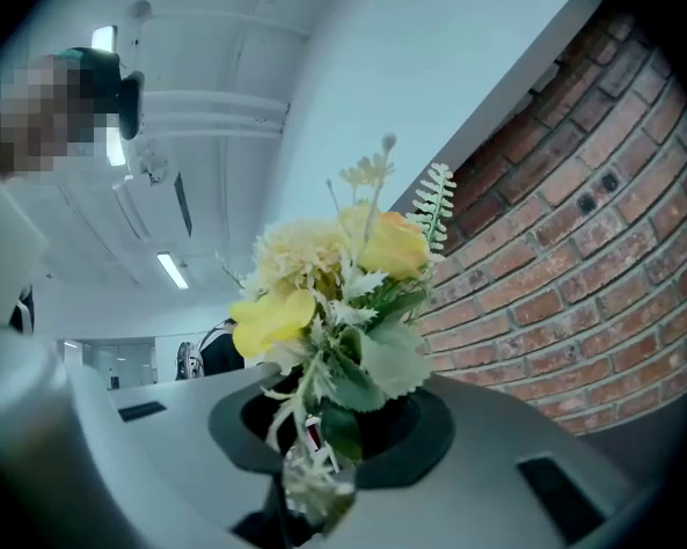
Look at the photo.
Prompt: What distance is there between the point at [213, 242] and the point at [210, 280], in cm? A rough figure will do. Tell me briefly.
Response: 132 cm

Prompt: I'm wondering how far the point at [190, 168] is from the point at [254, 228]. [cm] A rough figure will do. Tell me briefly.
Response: Around 127 cm.

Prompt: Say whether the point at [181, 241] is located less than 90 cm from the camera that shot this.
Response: No

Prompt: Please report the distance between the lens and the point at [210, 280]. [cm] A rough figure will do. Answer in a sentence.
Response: Its depth is about 322 cm.

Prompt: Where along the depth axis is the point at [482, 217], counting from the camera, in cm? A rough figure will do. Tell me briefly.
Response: 34 cm.

